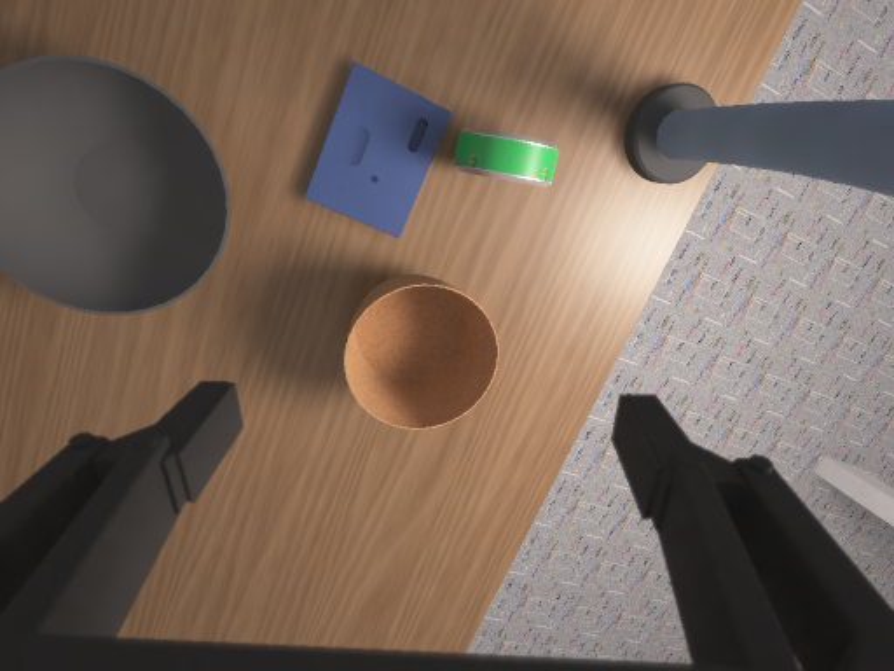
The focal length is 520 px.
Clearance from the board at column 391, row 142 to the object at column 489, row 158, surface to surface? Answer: 1.6 cm
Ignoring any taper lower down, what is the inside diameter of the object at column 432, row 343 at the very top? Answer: 13.2 cm
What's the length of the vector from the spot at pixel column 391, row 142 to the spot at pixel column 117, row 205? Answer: 23.6 cm
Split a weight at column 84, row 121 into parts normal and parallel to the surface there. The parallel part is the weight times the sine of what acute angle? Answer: 32 degrees
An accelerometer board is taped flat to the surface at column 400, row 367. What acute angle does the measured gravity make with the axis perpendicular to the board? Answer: 0 degrees
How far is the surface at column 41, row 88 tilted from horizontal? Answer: 59 degrees
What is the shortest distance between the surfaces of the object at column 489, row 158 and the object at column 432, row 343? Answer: 9.2 cm
